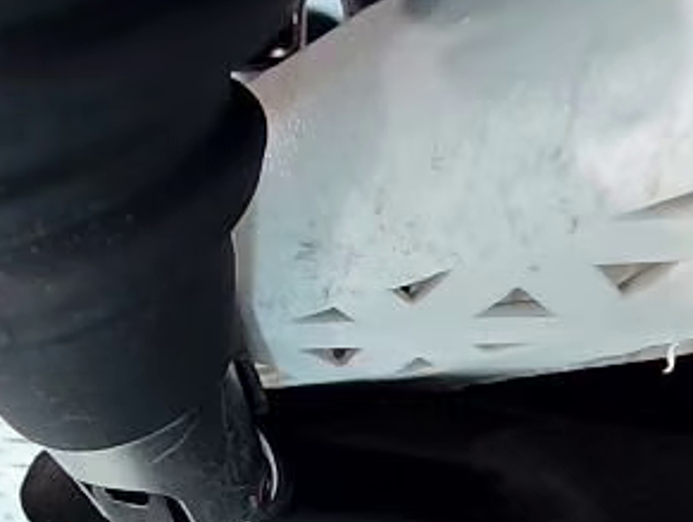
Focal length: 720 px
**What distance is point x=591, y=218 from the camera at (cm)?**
about 6.8 centimeters

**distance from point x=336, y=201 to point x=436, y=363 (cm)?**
about 2.6 centimeters

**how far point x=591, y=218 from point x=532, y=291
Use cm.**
about 0.9 centimeters

